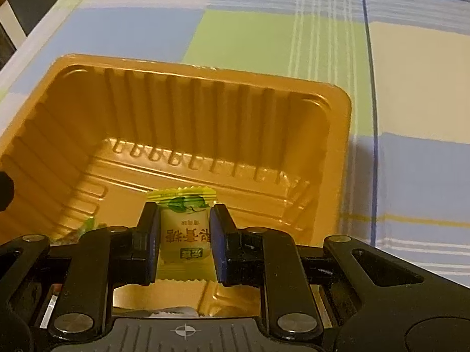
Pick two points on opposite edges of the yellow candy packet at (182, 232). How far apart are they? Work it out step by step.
Real size ≈ 3.6 cm
Opposite edges: (182, 188), (183, 282)
Apparent size = √((183 - 182)² + (282 - 188)²) = 94 px
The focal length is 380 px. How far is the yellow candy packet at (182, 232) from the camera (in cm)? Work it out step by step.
Distance from the camera = focal length × real size / apparent size = 380 × 3.6 / 94 = 14.6 cm
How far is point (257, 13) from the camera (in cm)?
38.6
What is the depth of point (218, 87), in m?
0.242
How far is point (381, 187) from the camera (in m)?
0.238
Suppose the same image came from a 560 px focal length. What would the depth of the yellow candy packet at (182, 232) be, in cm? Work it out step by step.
Distance from the camera = focal length × real size / apparent size = 560 × 3.6 / 94 = 21.4 cm
